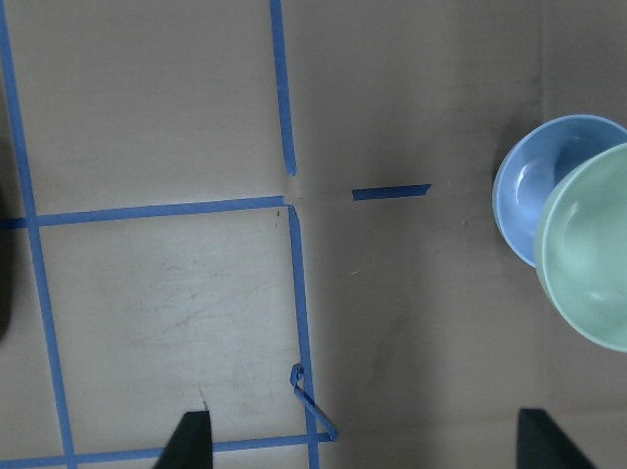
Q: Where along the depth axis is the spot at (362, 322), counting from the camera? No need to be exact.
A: Its depth is about 48 cm.
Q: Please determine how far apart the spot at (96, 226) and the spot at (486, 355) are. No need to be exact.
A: That's roughly 39 cm.
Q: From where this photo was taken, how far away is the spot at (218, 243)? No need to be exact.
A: The spot at (218, 243) sits about 47 cm away.
